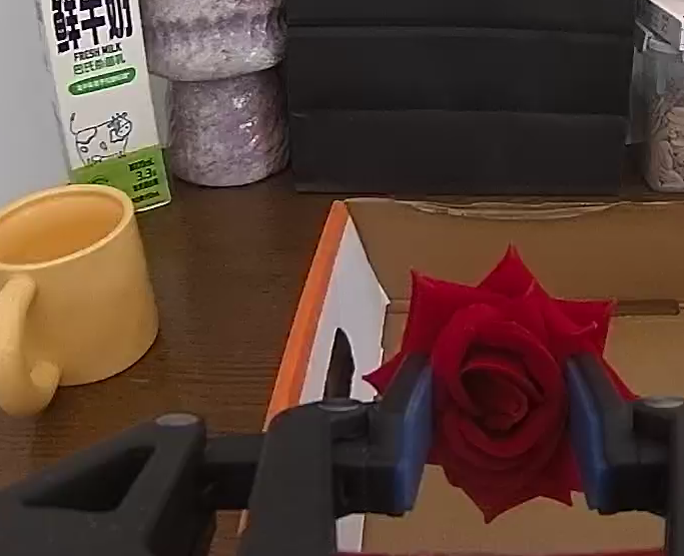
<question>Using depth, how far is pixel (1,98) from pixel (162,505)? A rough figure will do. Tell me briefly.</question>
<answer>A string stretched from pixel (1,98) to pixel (162,505) would measure 75 cm.</answer>
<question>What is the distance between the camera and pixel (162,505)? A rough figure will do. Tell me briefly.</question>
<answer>Seen from the camera, pixel (162,505) lies at a depth of 8 cm.</answer>
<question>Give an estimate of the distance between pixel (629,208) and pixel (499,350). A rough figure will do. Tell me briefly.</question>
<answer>A string stretched from pixel (629,208) to pixel (499,350) would measure 26 cm.</answer>
